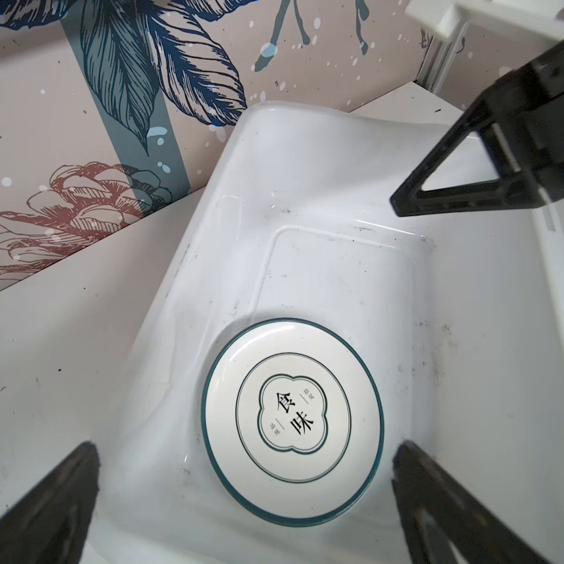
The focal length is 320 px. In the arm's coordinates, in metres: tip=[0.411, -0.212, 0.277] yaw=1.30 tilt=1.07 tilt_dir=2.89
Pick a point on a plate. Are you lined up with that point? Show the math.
Plate: at (291, 400)
Going straight down, the gripper lands at: (252, 492)
Gap right in the image ~ 0.044 m
Gap up in the image ~ 0.077 m
Image right, in the arm's axes = (cos(yaw), sin(yaw)) = (cos(1.30), sin(1.30)) = (0.267, 0.964)
Image up, in the arm's axes = (-sin(yaw), cos(yaw)) = (-0.964, 0.267)
Move = gap right * image right + gap up * image up = 0.044 * (0.267, 0.964) + 0.077 * (-0.964, 0.267) = (-0.062, 0.063) m
Target = tip + move = (0.411, -0.212) + (-0.062, 0.063) = (0.349, -0.149) m
Distance to move = sqrt((-0.062)**2 + 0.063**2) = 0.088 m
Lined up (within 0.02 m)? 0.088 >= 0.02, so no
